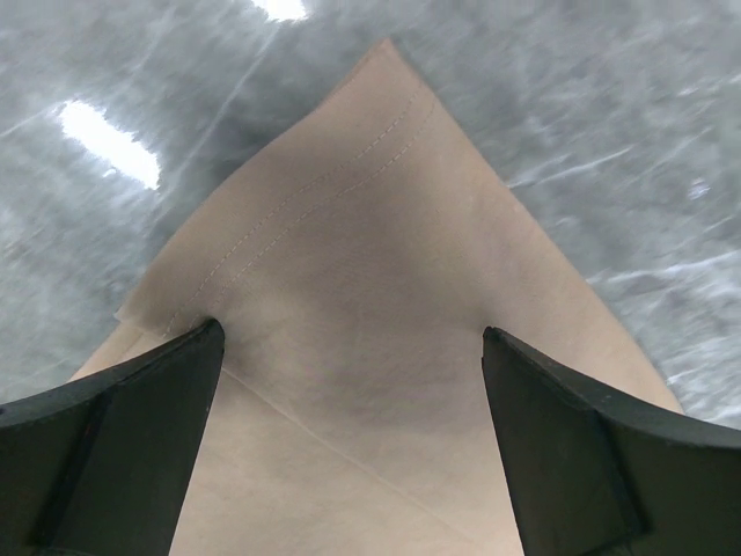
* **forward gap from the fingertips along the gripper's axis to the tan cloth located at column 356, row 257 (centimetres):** 2
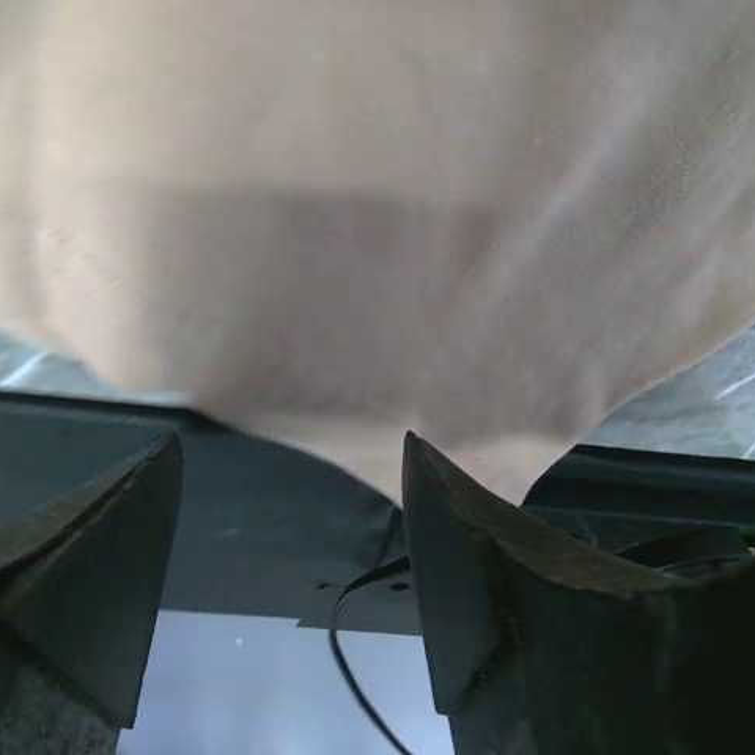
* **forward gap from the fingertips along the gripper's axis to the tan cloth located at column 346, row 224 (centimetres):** 1
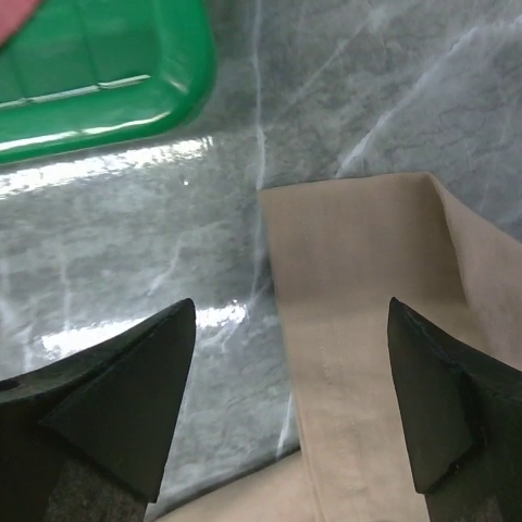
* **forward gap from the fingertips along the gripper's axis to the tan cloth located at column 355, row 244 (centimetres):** 3
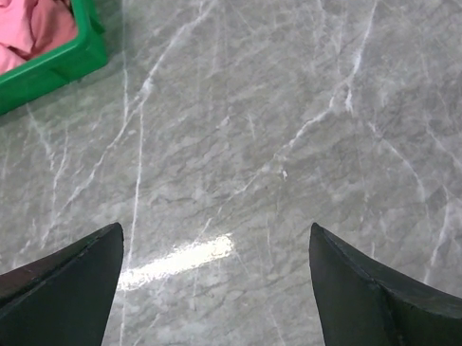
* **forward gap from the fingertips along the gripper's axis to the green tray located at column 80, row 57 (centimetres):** 28
